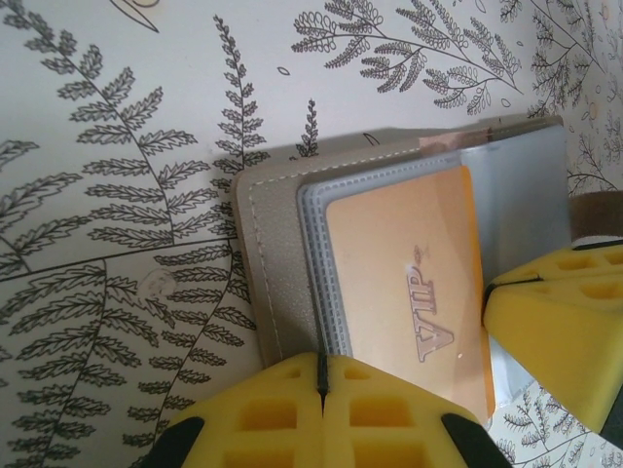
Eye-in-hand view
[request] Let me know the depth of the spot at pixel (x=548, y=117). (Unit: inches) A rough figure will do. Digits only.
[reply] 7
[request] Please report the distance between the lens and the spot at pixel (x=258, y=48). (Unit: inches) A rough figure will do. Digits only.
[reply] 3
[request] am i right that the spot at pixel (x=19, y=220) is further from camera than the spot at pixel (x=542, y=37)
True or false?
[reply] false
[request] What is the distance between the camera and the spot at pixel (x=333, y=403) (inches)? A rough figure will do. Digits only.
[reply] 3
[request] Where along the depth axis is the spot at pixel (x=181, y=196), counting from the camera (inches)? A rough figure will do. Digits only.
[reply] 3
[request] how far away is the spot at pixel (x=71, y=316) from the camera in this shot
(Unit: inches) A rough figure will do. Digits only.
[reply] 3
[request] Length of the straight line joining the spot at pixel (x=542, y=37) and the spot at pixel (x=333, y=403) (inches)? A rough figure will do. Digits only.
[reply] 7
[request] Using depth, how far is the spot at pixel (x=258, y=48) from the spot at pixel (x=71, y=316) (inches)? A rough figure will do. Digits only.
[reply] 3
